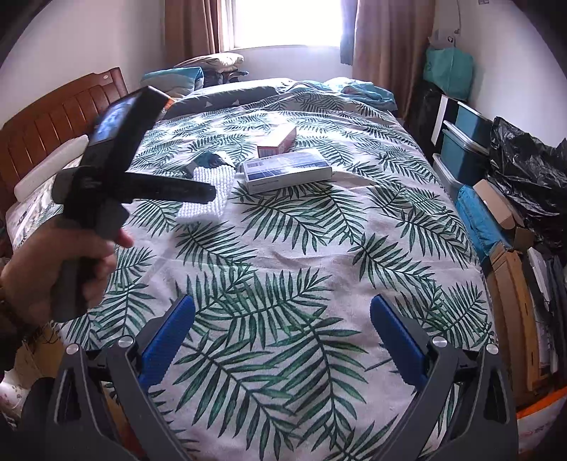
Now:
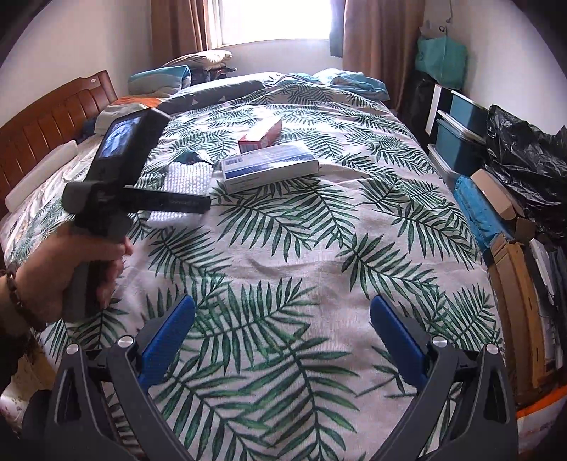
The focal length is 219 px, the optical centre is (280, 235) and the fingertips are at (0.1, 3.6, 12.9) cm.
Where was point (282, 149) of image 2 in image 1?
[299, 155]
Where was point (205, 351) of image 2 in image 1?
[233, 330]
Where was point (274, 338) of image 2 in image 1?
[295, 318]
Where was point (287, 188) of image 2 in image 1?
[304, 191]
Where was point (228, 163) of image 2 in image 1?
[249, 166]
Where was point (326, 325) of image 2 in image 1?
[340, 308]
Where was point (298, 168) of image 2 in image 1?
[314, 174]
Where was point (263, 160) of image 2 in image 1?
[282, 165]
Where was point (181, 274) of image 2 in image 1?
[209, 263]
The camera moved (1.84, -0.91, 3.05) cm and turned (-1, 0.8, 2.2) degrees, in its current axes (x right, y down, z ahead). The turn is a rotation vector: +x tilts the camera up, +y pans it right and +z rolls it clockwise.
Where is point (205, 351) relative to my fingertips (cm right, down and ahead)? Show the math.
Same point in image 1: (233, 330)
Lens distortion: too large to triangulate
Estimated depth ≈ 14.6 cm
Right of the camera ≈ -5.8 cm
Down from the camera ≈ 9.0 cm
From the fingertips = (right, down, depth) - fingertips = (-5.8, 9.0, 14.6) - (0.1, 3.6, 12.9) = (-5.9, 5.4, 1.7) cm
Between the fingers? no
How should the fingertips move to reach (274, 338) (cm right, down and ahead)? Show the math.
Same point in image 1: (295, 318)
Lens distortion: too large to triangulate
Estimated depth ≈ 15.3 cm
Right of the camera ≈ -0.5 cm
Down from the camera ≈ 7.8 cm
From the fingertips = (right, down, depth) - fingertips = (-0.5, 7.8, 15.3) - (0.1, 3.6, 12.9) = (-0.6, 4.2, 2.4) cm
Between the fingers? no
